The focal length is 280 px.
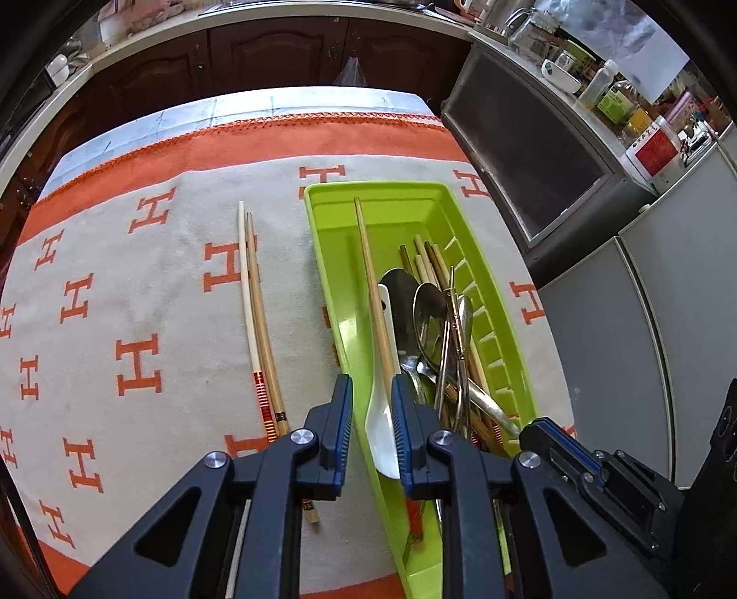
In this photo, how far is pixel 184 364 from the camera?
16.8 centimetres

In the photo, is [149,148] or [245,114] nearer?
[149,148]

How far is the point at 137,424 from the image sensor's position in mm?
143

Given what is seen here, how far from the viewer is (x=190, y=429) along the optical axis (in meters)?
0.153

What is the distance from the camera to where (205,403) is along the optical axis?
0.533ft

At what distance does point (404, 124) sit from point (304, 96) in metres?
0.153

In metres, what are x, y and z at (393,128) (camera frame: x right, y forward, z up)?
(0.034, 0.307, 0.237)

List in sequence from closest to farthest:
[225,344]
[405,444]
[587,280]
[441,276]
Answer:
[405,444] < [225,344] < [441,276] < [587,280]

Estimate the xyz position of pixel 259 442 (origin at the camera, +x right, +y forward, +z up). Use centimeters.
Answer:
(-7.0, 16.2, -8.4)

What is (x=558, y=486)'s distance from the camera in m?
0.051

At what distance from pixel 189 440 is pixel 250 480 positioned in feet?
0.435

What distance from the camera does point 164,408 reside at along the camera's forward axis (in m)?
0.153

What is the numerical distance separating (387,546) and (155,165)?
1.397 ft

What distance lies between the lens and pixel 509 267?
0.256m

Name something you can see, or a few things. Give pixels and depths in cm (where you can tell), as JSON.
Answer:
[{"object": "wooden chopstick", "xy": [369, 267]}, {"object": "green tray", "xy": [323, 231]}, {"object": "white ceramic spoon", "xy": [385, 415]}, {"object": "patterned cloth", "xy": [138, 286], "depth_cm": 17.8}]

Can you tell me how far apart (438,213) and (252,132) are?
0.765 feet

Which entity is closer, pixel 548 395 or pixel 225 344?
pixel 225 344

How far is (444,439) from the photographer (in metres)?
0.080
